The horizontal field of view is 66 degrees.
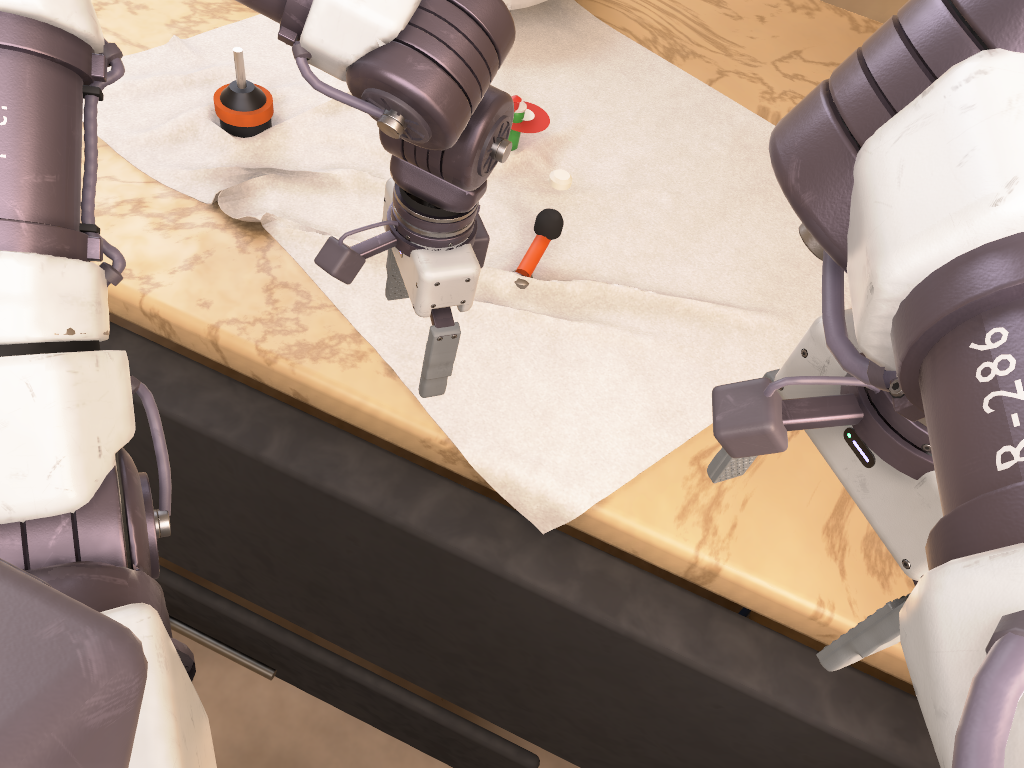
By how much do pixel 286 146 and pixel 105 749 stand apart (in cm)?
105.5

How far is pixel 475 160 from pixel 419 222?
7.6 cm

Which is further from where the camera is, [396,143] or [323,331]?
[323,331]

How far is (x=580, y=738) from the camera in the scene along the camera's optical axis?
108.0 centimetres

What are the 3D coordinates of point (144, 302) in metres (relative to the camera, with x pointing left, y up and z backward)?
(0.415, 0.092, -0.886)

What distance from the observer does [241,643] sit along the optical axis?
134.0 centimetres

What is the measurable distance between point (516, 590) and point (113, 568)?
0.526 metres

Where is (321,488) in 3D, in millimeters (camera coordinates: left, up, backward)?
(206, -113, -849)

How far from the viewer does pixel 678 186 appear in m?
1.177

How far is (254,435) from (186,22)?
74.7 centimetres

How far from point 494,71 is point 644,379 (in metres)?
0.536

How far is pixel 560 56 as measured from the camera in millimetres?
1346

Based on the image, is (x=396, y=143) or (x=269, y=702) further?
(x=269, y=702)

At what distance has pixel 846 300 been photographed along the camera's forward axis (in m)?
1.082

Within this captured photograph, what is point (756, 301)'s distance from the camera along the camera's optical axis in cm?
105.1

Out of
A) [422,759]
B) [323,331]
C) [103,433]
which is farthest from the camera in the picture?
[422,759]

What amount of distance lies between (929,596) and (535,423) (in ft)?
2.412

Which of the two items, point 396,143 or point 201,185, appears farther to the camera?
point 201,185

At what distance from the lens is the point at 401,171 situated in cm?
55.7

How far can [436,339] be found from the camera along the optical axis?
0.617 metres

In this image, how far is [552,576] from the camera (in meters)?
0.827

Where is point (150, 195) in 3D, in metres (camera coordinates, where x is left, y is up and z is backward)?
(0.453, 0.236, -0.982)

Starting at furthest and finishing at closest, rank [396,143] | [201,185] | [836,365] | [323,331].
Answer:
[201,185], [323,331], [396,143], [836,365]
